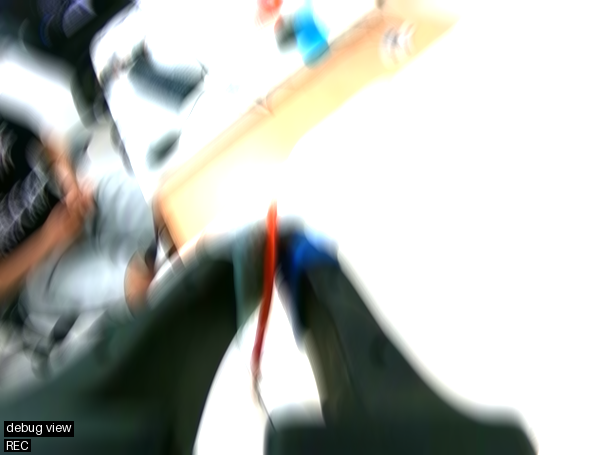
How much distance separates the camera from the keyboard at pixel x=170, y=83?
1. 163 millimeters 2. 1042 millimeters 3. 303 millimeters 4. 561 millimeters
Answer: 2. 1042 millimeters
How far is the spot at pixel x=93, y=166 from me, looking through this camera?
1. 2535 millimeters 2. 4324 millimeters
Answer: 1. 2535 millimeters
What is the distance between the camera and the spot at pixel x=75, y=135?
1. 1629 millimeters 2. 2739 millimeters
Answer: 2. 2739 millimeters
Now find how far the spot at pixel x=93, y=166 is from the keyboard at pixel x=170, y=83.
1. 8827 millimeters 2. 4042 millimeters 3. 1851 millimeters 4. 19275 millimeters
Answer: 3. 1851 millimeters
